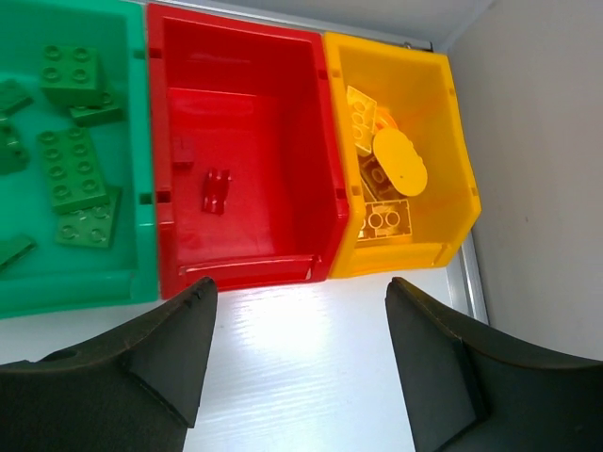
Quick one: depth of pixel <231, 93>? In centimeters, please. About 31.5 centimeters.
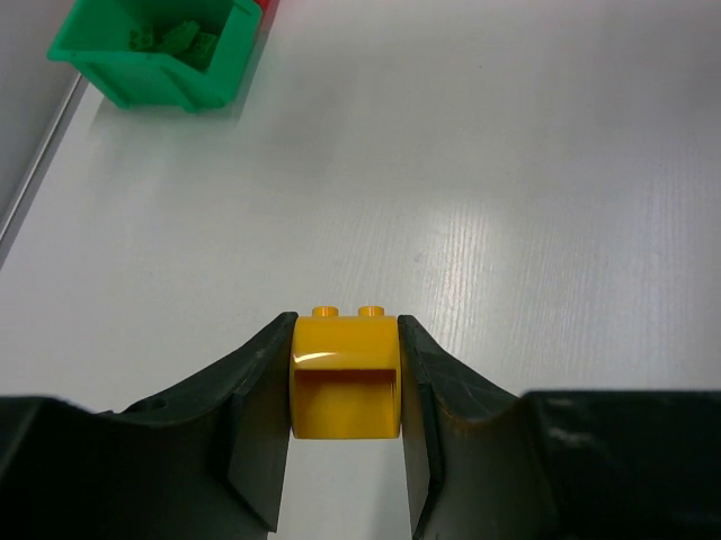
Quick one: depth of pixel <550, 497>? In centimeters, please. About 3.6 centimeters.
